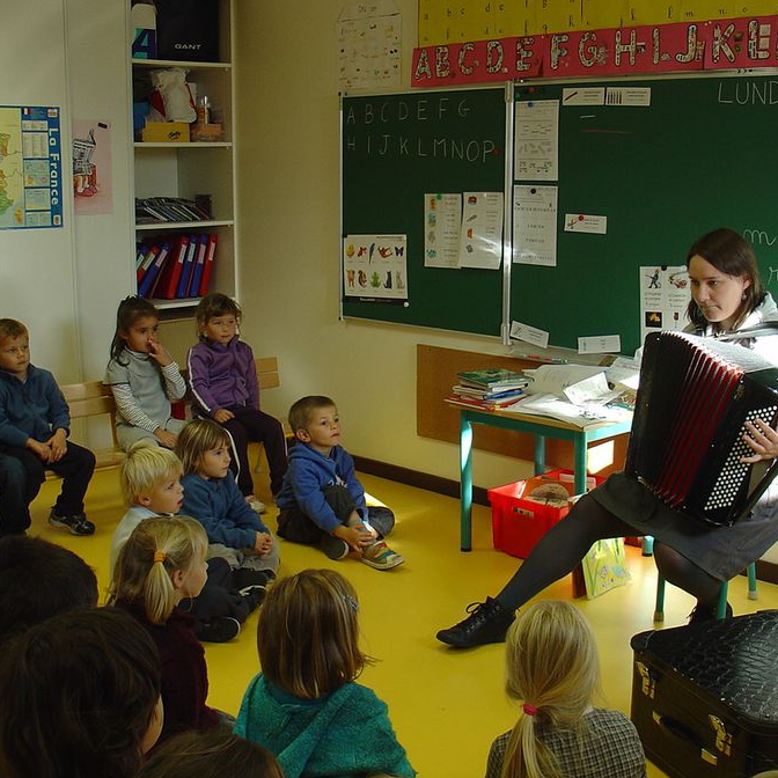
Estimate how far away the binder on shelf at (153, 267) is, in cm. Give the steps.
Edges: (155, 243), (148, 298)
Physical span ≈ 29.0 cm
Apparent span = √((155 − 148)² + (298 − 243)²) = 55 px
Focal length ≈ 1130 px
Distance from the camera = focal length × physical span / apparent span = 1130 × 29.0 / 55 = 595.8 cm
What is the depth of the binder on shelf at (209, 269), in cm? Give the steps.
Edges: (212, 233), (203, 295)
Physical span ≈ 34.4 cm
Apparent span = √((212 − 203)² + (295 − 233)²) = 63 px
Distance from the camera = focal length × physical span / apparent span = 1130 × 34.4 / 63 = 617.0 cm
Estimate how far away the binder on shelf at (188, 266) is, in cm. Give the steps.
Edges: (192, 234), (184, 299)
Physical span ≈ 35.0 cm
Apparent span = √((192 − 184)² + (299 − 234)²) = 65 px
Distance from the camera = focal length × physical span / apparent span = 1130 × 35.0 / 65 = 608.5 cm
